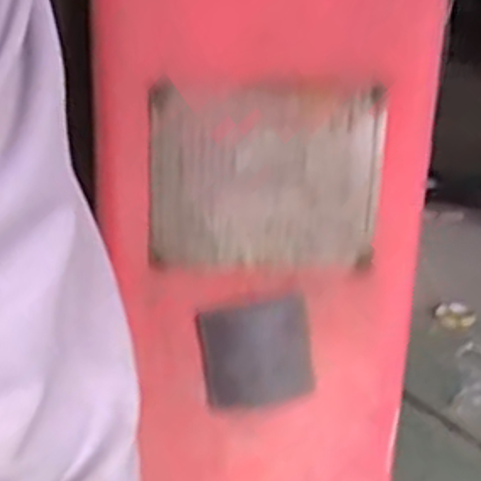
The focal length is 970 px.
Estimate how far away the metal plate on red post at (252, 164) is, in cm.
50.4
